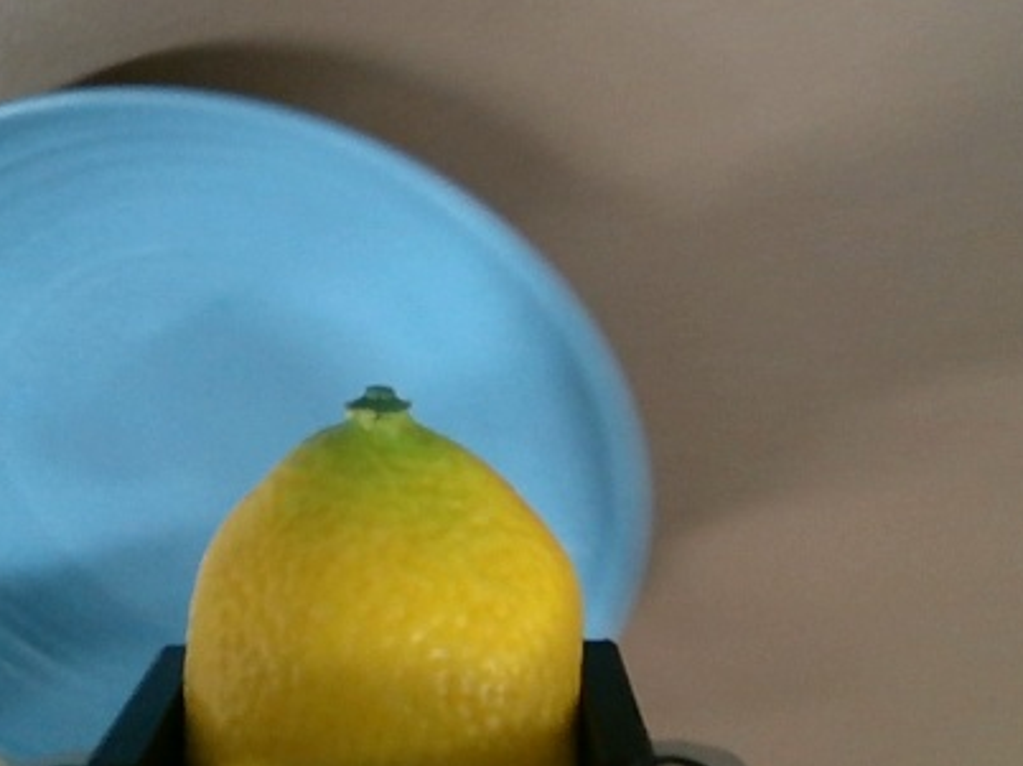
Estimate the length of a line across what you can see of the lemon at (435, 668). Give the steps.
Real size ≈ 5.6 cm
Edges: (187, 668), (578, 668)
Size in the image = 578 − 187 = 391 px
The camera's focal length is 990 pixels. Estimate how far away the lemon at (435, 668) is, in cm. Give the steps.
Distance from the camera = focal length × real size ÷ size in the image = 990 × 5.6 ÷ 391 = 14.2 cm
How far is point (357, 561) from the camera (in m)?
0.137
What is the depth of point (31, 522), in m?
0.254
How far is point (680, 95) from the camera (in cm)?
20.7
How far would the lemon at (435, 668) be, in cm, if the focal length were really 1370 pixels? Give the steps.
Distance from the camera = focal length × real size ÷ size in the image = 1370 × 5.6 ÷ 391 = 19.6 cm
